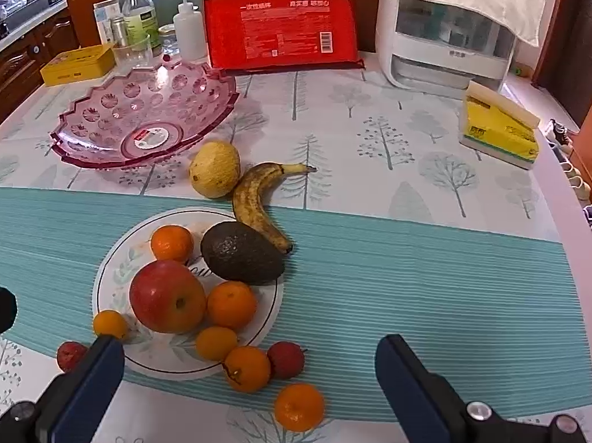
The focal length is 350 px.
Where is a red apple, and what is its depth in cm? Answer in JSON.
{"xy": [167, 297], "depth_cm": 28.8}
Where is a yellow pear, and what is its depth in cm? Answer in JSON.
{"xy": [214, 168], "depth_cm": 37.3}
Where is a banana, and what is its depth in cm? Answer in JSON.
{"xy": [255, 204], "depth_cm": 37.9}
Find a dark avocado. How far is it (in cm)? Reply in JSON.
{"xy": [241, 252], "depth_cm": 32.8}
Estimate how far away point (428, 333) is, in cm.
30.4
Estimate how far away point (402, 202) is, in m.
0.406
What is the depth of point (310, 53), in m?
0.579
